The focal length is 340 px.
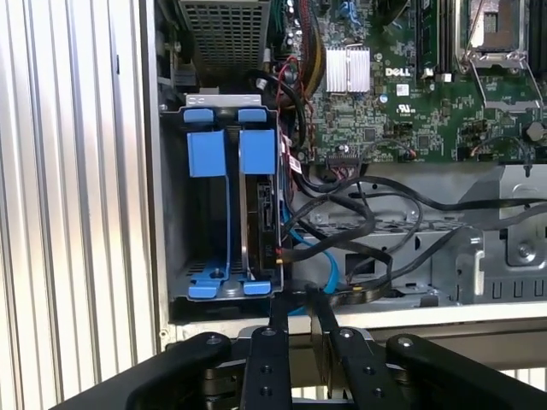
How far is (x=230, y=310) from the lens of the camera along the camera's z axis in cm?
20.3

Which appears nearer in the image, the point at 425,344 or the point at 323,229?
the point at 425,344

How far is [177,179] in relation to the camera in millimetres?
241

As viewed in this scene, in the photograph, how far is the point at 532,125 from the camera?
354mm

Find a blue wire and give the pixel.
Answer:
(332, 274)

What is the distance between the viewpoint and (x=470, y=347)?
8.18 inches

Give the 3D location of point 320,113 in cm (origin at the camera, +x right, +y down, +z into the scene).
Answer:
(4.8, -9.7, 34.0)

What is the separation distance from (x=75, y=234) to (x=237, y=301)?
227 millimetres

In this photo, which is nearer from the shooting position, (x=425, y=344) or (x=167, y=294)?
(x=425, y=344)

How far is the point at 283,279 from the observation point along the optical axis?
8.35 inches

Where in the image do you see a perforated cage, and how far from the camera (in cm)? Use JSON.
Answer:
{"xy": [226, 29], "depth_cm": 22.1}

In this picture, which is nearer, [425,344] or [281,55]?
[425,344]

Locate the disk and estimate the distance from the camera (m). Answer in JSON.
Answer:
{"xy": [261, 214], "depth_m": 0.209}

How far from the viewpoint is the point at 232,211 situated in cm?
23.5

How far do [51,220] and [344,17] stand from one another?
0.36m

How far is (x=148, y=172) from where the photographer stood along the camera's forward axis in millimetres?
188

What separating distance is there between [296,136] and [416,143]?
0.453 ft

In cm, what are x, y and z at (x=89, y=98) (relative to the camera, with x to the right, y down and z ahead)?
(-18.5, -11.2, 33.7)

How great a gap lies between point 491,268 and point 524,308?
76mm

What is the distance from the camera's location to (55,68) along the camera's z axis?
33.2 centimetres
